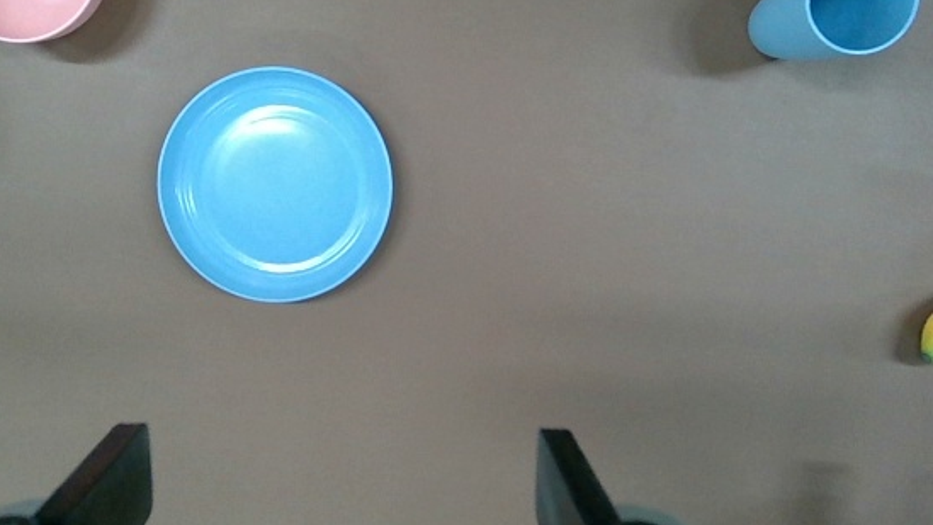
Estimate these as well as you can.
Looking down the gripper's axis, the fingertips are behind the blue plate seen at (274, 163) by sixteen inches.
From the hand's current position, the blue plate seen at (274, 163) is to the left.
